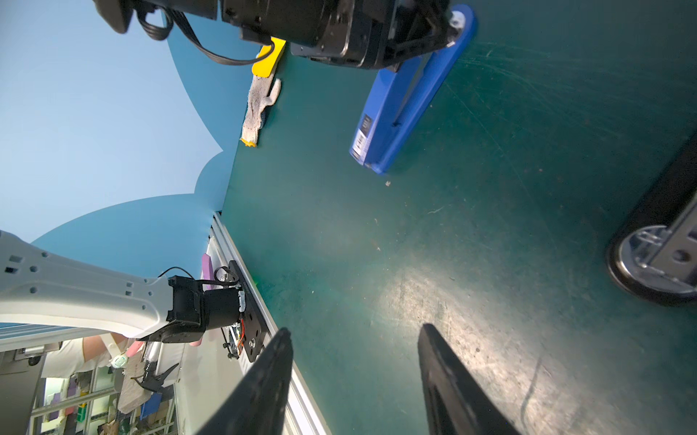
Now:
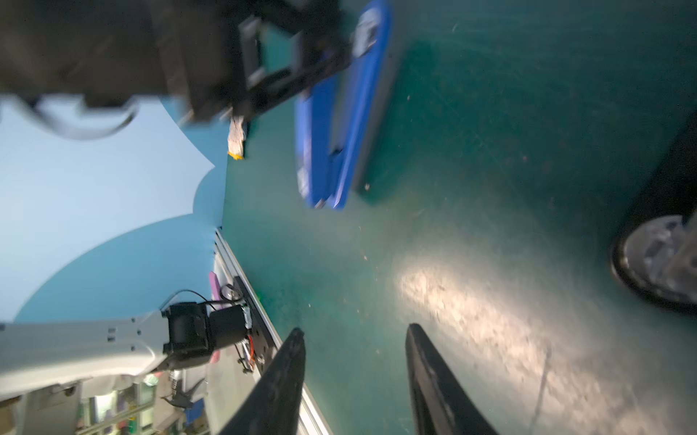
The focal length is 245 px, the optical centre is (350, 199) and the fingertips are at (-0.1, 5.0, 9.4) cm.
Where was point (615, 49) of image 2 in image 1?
[625, 89]
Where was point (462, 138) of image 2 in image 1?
[485, 148]
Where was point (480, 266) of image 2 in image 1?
[490, 261]
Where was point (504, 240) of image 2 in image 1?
[515, 239]
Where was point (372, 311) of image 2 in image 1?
[379, 300]
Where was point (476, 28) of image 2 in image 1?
[508, 57]
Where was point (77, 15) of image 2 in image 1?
out of view
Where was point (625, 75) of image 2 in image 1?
[631, 111]
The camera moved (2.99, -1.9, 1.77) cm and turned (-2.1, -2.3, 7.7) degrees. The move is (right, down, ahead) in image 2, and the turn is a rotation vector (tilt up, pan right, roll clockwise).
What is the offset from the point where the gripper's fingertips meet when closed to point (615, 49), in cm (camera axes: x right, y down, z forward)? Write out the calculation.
Same point in image 1: (625, 89)
Lens distortion: small, but non-square pixels can throw off triangulation
Depth by eye: about 11.0 cm
Right of the camera: about 12.0 cm
Down from the camera: about -6.3 cm
From the fingertips = (right, down, depth) - fingertips = (12.0, -6.3, 11.0) - (-0.1, 5.0, 9.4) = (12.1, -11.3, 1.6) cm
Between the fingers? no
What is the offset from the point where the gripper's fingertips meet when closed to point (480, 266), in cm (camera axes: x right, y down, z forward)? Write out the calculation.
Same point in image 1: (490, 261)
Lens distortion: small
Without the rotation = (490, 261) rotated by (2.1, 2.3, -7.7) degrees = (509, 233)
Disparity in y = 233 - 266 = -33 px
Pixels from centre = 233 - 199 = 34 px
Depth = (focal length * move down - pixels from centre * move ahead) / disparity = (245 * (-1.9) - 34 * 1.77) / (-33) = (-465.5 - 60.18) / (-33) = -525.68 / (-33) = 15.9 cm
Right of the camera: about 8.4 cm
Down from the camera: about 4.1 cm
From the fingertips = (right, down, depth) - fingertips = (8.4, 4.1, 15.9) - (-0.1, 5.0, 9.4) = (8.5, -0.9, 6.5) cm
Between the fingers? no
